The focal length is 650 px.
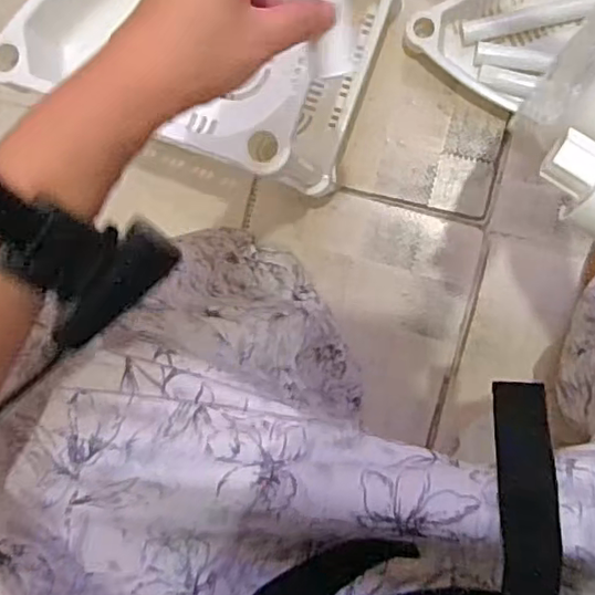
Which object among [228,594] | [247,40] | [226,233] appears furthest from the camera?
[226,233]

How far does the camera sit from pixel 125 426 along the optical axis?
15.46 inches

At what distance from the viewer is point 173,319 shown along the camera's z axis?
0.51m

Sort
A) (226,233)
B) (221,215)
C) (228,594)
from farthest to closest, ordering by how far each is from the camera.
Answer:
1. (221,215)
2. (226,233)
3. (228,594)

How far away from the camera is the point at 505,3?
76.9cm

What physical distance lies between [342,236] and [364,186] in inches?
2.75

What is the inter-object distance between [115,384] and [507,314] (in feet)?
1.79

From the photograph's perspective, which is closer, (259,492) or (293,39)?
(293,39)

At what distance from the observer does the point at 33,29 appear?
1.820 feet

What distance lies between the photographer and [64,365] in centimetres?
40.1

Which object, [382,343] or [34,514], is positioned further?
[382,343]

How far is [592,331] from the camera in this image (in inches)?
27.46

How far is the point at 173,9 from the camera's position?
28.7 centimetres

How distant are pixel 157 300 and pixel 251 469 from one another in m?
0.19

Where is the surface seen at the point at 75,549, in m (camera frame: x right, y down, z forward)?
(-0.125, 0.140, 0.402)

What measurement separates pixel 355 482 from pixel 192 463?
3.58 inches

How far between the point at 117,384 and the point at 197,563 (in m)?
0.12

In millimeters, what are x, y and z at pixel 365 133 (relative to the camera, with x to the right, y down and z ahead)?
(88, -214, 824)

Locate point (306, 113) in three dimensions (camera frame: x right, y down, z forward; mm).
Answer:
(11, -220, 754)

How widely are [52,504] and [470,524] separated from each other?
9.12 inches

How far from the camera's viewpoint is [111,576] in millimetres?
408

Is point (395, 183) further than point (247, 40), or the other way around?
point (395, 183)

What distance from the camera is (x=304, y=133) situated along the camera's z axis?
2.493ft
